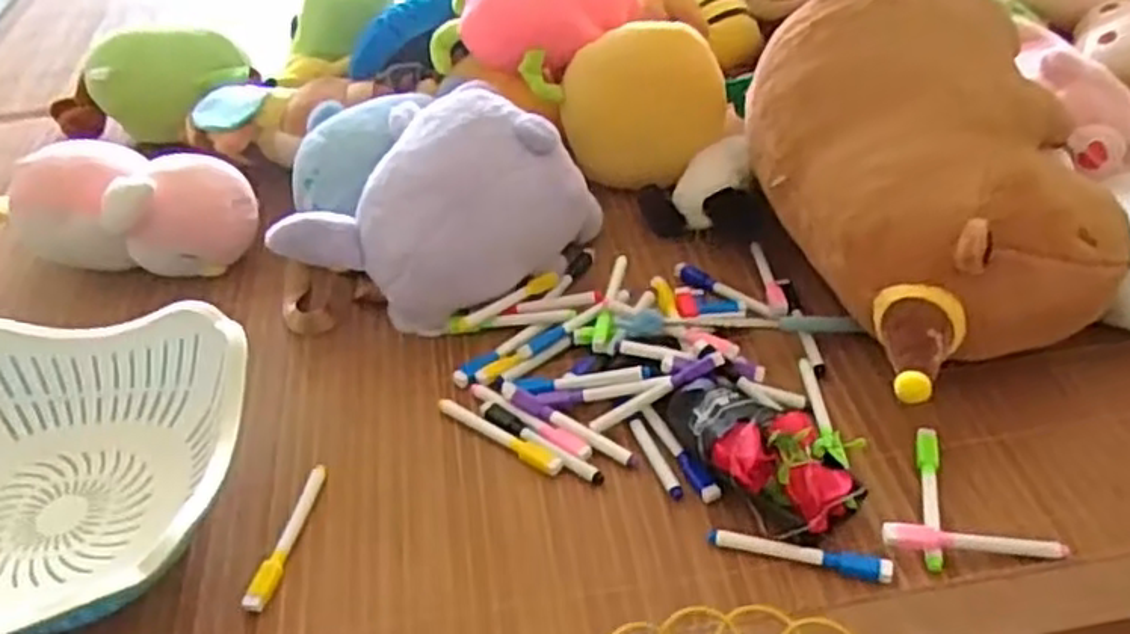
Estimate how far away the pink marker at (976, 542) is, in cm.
57.7
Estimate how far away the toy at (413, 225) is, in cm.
78.3
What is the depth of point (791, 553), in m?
0.574
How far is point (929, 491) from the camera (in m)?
0.604
